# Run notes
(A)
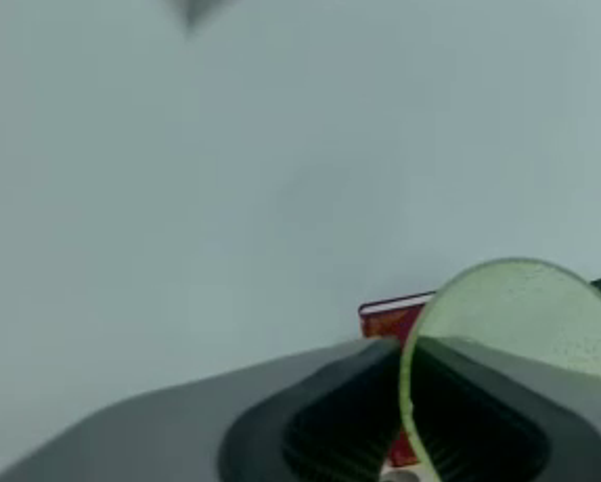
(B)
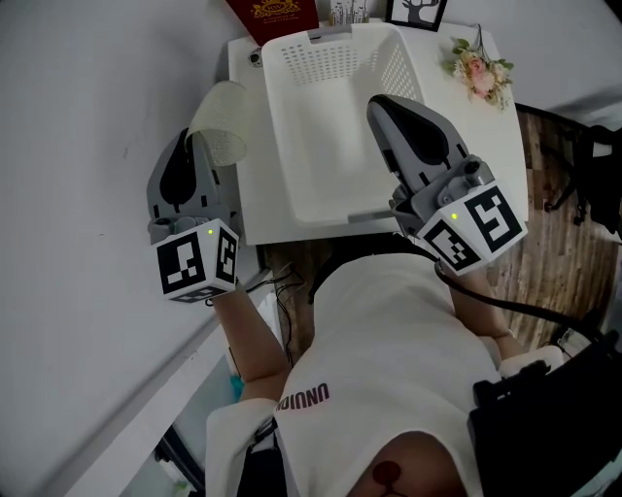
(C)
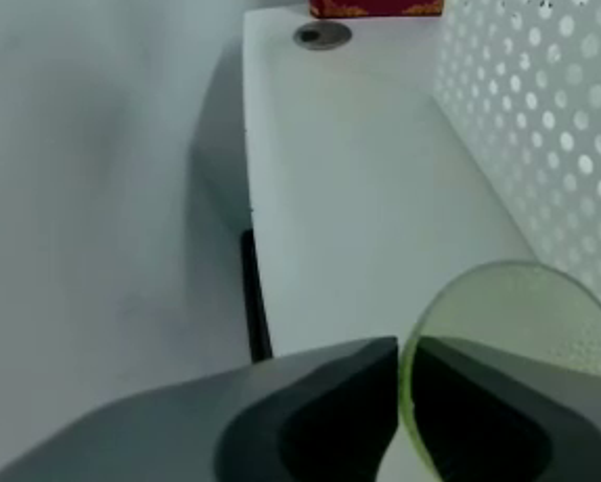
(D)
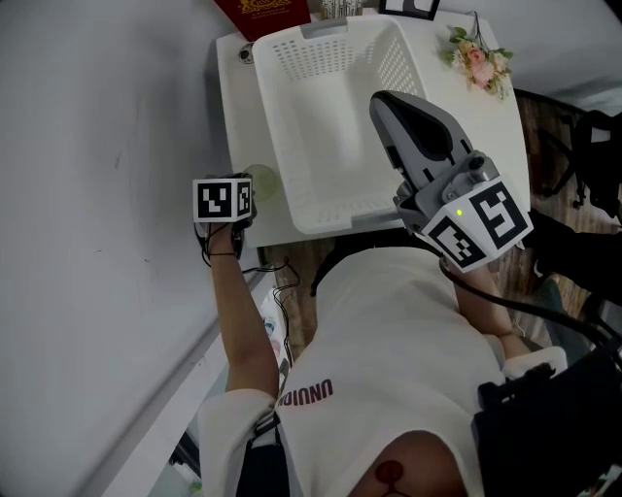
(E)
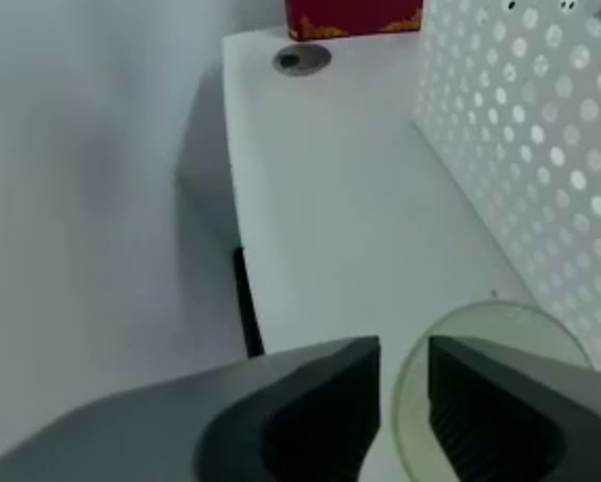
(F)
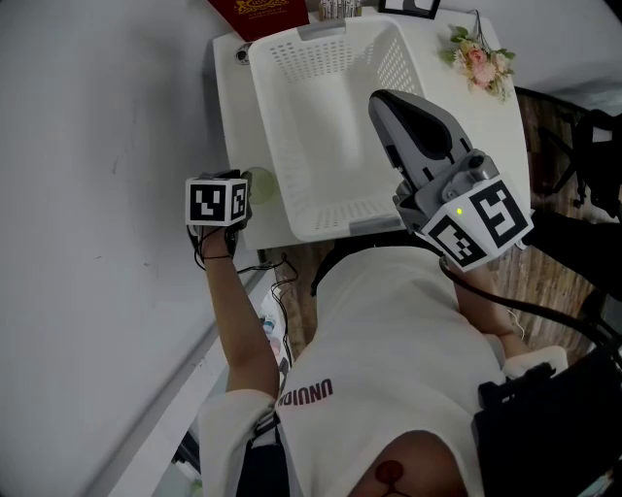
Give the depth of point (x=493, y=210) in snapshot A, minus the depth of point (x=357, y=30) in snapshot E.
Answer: 141 mm
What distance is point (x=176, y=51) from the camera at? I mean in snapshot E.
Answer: 433 mm
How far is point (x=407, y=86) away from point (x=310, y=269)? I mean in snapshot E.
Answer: 220 mm
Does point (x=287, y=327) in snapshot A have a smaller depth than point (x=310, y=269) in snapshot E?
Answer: no
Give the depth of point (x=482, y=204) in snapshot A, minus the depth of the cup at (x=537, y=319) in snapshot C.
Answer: 388 mm
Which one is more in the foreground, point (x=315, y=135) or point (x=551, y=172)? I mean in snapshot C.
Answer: point (x=551, y=172)
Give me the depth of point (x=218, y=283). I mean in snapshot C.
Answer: 739 mm
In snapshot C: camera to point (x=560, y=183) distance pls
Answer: 128 mm
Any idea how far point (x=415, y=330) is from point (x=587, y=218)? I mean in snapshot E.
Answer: 123 mm
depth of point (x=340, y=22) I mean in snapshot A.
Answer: 506 mm
